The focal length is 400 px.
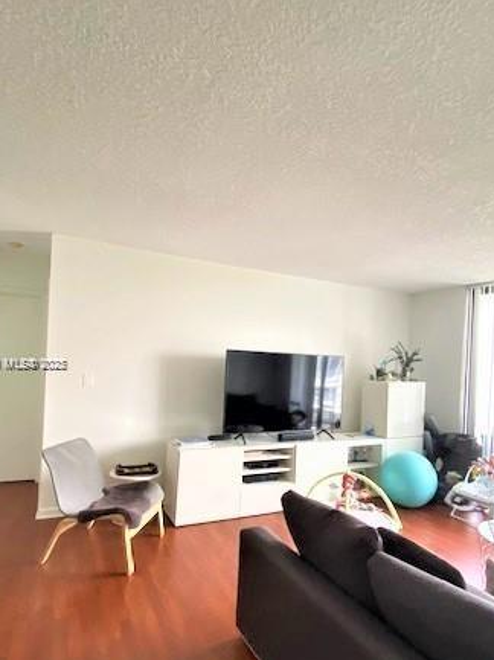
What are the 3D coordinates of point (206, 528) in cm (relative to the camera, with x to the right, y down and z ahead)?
(-34, 168, 319)

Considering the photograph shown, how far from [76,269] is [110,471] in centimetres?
179

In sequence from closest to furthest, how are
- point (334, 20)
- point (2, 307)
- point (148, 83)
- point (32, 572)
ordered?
point (334, 20) → point (148, 83) → point (32, 572) → point (2, 307)

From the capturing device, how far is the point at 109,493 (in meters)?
2.91

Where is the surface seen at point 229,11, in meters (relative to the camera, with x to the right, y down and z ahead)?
(-0.05, -0.88, 1.20)

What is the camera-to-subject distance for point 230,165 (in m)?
2.06

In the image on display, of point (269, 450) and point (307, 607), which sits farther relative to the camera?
point (269, 450)

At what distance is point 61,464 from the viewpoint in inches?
103

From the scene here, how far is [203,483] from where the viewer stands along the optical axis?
3.31m

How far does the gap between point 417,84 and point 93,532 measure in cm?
346

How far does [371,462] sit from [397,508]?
1.92ft

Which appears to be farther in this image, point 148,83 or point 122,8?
point 148,83

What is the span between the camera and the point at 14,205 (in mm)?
2773

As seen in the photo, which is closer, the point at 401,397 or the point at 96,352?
the point at 96,352

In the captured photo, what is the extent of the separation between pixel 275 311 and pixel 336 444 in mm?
1550

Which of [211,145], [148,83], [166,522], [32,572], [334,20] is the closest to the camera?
[334,20]

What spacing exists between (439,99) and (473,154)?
48 cm

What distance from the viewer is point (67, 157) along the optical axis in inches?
81.7

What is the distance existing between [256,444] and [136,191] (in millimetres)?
2347

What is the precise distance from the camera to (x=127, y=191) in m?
2.45

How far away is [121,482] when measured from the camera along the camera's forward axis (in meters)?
3.33

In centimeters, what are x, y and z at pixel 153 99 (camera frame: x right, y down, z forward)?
(-35, -86, 159)

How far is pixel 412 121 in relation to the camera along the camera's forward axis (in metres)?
1.62
